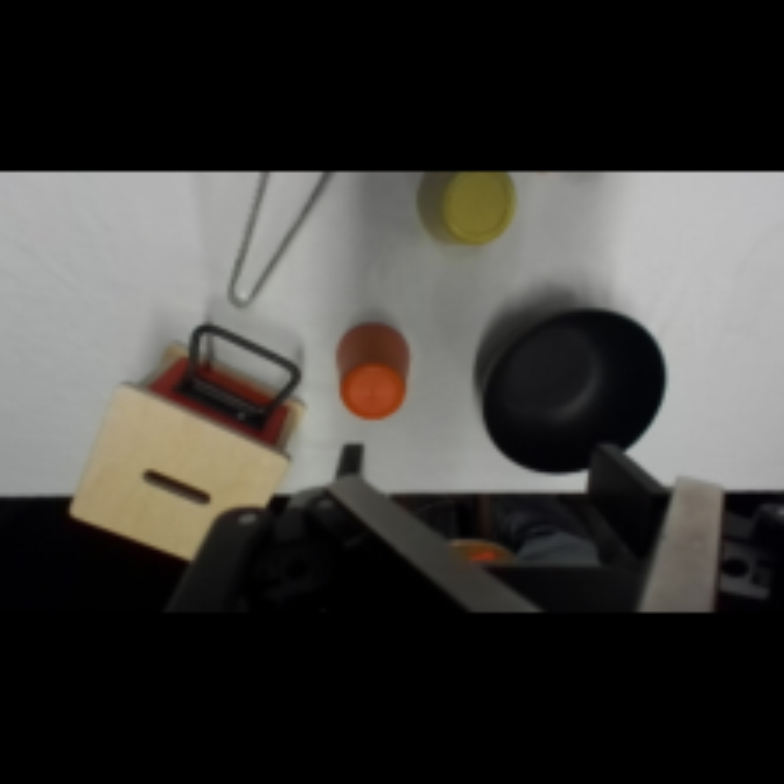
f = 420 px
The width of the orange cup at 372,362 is 6.0 centimeters.
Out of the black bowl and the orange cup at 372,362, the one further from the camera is the black bowl.
